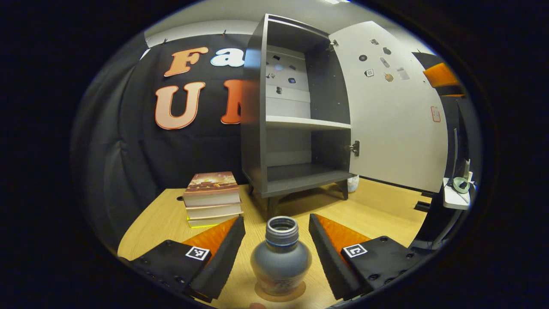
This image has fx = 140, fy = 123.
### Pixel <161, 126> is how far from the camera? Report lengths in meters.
0.547 meters

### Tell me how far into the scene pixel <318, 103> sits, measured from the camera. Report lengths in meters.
0.635 meters

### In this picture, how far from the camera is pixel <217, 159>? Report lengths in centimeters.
69.3 centimeters

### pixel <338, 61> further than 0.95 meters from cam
no

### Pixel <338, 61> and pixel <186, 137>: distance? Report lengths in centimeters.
85.9 centimeters

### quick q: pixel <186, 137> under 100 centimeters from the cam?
yes

